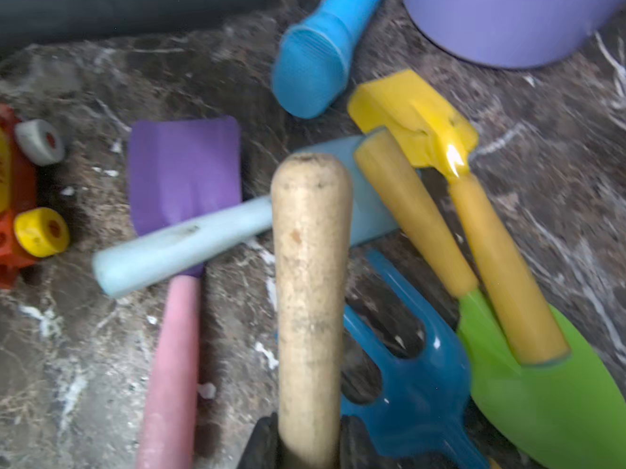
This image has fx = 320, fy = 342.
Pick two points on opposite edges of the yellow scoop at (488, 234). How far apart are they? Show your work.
Actual span: about 19.2 cm
Edge pixels: (382, 78), (569, 352)
Apparent span = sqrt((569 - 382)^2 + (352 - 78)^2) = 332 px
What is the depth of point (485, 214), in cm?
17.8
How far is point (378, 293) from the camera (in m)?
0.197
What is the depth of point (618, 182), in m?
0.217
